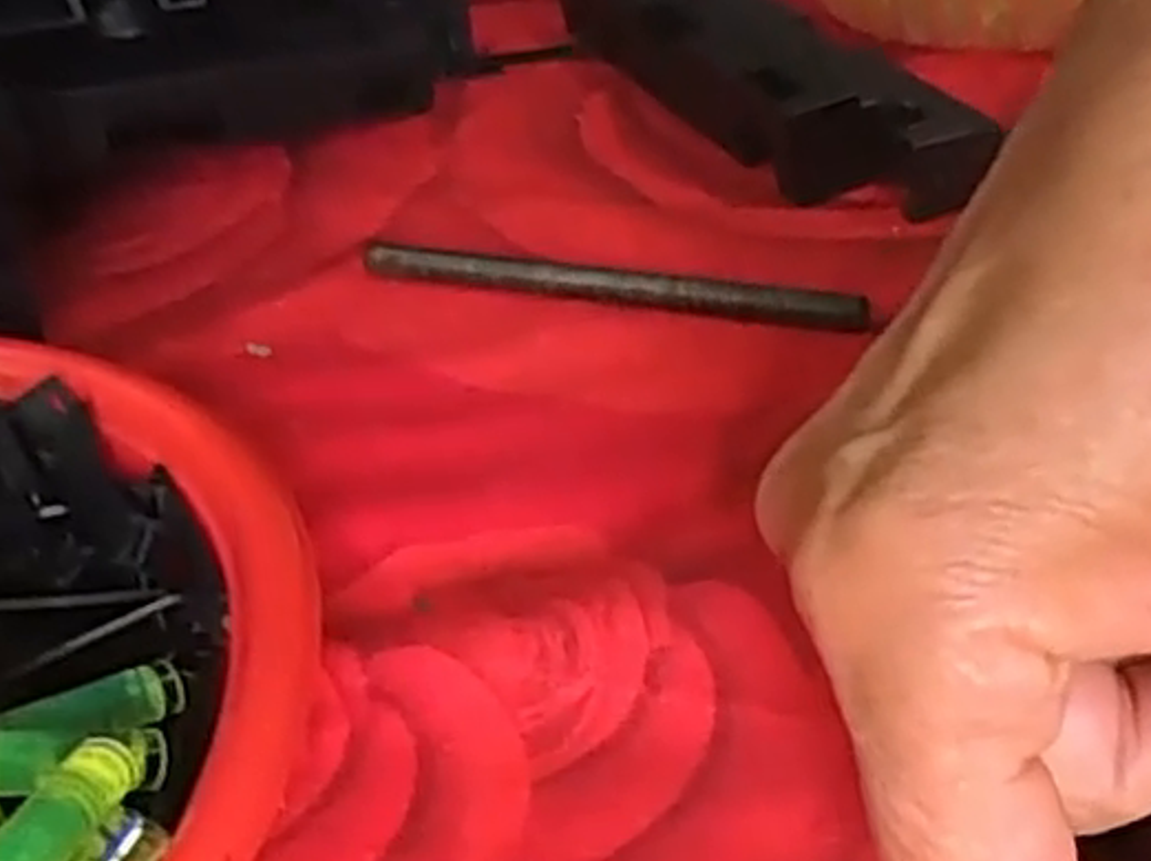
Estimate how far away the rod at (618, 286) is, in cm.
36.5
